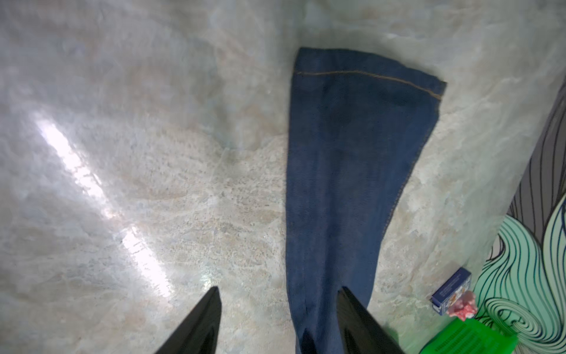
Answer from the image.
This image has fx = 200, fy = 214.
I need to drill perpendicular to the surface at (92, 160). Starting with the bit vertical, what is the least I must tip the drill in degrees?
About 0°.
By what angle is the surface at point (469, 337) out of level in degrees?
About 71°.
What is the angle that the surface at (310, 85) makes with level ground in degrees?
About 3°.
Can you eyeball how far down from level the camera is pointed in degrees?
About 56°.
